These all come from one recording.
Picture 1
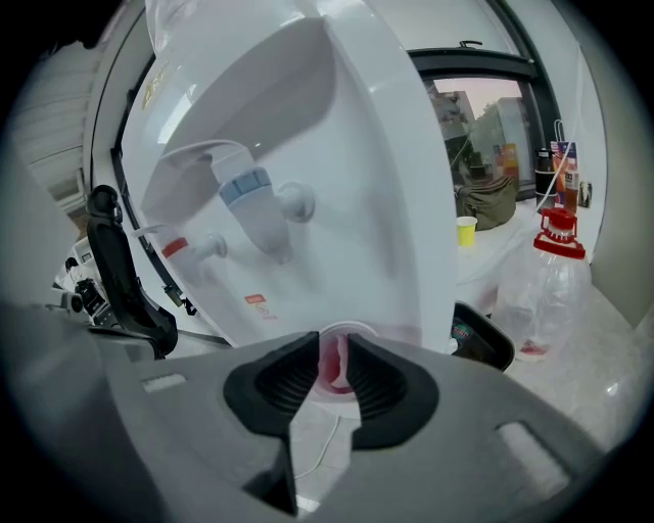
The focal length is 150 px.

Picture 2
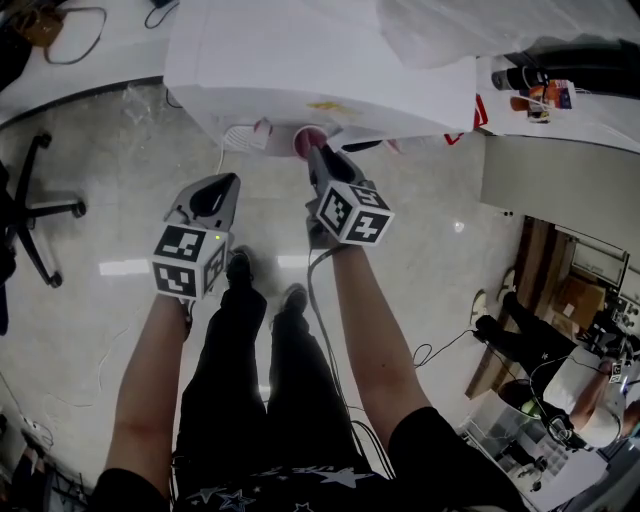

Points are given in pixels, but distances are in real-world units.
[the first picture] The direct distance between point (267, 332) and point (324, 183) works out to 20.4 centimeters.
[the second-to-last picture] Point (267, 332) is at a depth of 19.7 centimeters.
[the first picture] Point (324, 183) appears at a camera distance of 9.0 centimeters.
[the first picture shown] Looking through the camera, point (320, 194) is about 9.5 centimeters away.
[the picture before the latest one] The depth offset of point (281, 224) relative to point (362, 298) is -5.3 centimeters.
